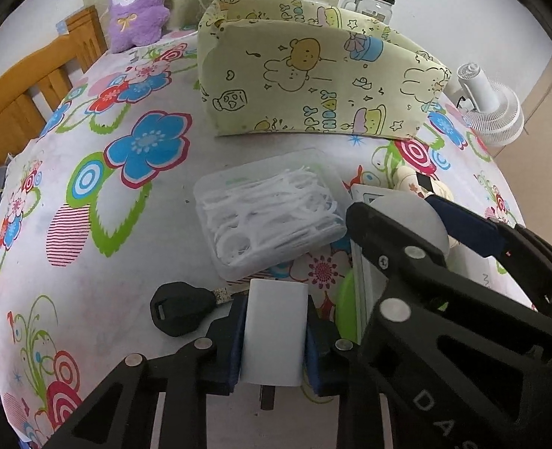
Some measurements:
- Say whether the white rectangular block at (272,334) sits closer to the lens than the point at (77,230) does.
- yes
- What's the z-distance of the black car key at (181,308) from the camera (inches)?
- 4.4 in
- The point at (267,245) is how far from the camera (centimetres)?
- 12.3 cm
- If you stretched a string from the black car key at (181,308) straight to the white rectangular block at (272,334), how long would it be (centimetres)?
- 5.9 cm
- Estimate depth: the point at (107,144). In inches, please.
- 6.6 in
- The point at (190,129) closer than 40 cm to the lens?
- yes
